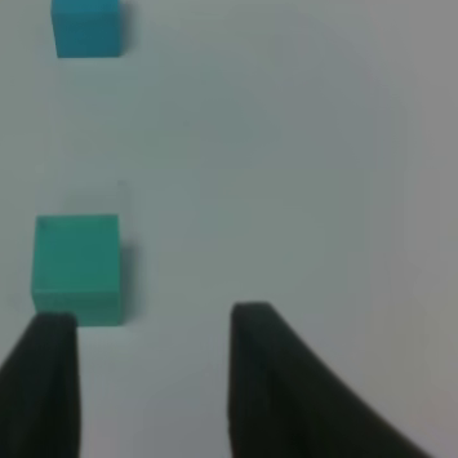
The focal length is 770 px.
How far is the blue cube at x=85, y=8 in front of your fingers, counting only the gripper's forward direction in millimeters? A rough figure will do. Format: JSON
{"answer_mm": 352}
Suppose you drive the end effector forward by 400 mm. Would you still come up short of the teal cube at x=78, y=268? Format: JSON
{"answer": false}
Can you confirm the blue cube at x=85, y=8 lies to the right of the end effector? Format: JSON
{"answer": false}
